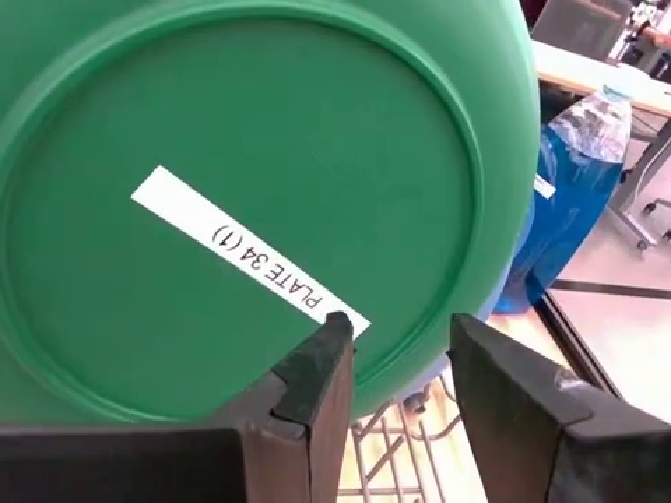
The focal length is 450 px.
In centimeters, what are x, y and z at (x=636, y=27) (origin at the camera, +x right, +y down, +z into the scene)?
(180.0, -134.3, 258.5)

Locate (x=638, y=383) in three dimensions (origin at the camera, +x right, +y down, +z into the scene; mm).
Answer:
(1246, 544, 1776)

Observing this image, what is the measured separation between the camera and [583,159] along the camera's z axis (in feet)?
1.328

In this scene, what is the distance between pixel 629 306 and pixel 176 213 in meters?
2.587

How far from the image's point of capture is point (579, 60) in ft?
7.913

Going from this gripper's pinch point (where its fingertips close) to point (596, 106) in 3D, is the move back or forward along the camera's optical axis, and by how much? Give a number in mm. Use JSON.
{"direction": "forward", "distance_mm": 291}

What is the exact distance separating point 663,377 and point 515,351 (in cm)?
228.9

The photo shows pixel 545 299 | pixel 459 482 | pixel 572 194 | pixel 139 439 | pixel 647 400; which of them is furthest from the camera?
pixel 647 400

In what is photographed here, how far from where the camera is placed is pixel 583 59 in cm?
247.9

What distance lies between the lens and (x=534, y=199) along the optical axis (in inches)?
17.06

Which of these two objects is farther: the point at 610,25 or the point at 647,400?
the point at 610,25

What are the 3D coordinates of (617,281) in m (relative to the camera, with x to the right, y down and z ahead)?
(1.502, 0.160, 2.314)

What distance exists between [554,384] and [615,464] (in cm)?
2.1

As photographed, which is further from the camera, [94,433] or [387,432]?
[387,432]

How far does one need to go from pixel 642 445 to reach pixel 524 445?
0.026 metres

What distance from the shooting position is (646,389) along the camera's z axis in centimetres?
176.4

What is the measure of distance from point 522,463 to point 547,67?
2.383m

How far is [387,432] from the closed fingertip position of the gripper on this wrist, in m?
0.277

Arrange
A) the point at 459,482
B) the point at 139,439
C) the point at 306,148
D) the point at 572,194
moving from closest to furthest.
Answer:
the point at 139,439 < the point at 306,148 < the point at 459,482 < the point at 572,194

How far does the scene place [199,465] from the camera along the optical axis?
35 millimetres

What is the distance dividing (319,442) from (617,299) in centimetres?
259.1

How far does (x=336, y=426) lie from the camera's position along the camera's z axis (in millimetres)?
77

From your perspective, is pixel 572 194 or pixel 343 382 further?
pixel 572 194

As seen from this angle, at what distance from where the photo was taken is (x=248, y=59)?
0.105 m

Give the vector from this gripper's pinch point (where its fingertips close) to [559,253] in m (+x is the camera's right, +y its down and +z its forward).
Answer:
(0.222, -0.017, 0.356)

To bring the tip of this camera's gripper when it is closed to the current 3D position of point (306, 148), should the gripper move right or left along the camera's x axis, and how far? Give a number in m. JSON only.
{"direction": "left", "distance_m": 0.024}

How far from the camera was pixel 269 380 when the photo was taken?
71 mm
